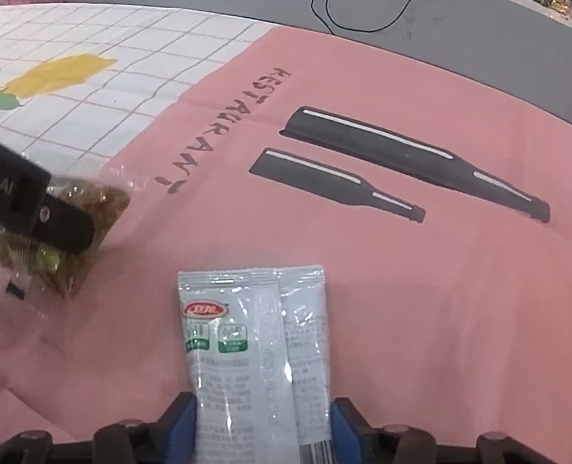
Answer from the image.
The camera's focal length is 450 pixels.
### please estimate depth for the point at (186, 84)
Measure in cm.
32.2 centimetres.

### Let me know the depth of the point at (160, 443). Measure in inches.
3.6 inches.

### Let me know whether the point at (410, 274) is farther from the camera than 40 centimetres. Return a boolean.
False

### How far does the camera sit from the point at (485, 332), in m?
0.187 metres.

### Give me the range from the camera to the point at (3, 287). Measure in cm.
18.8 centimetres.

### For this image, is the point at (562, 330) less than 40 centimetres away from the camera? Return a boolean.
True

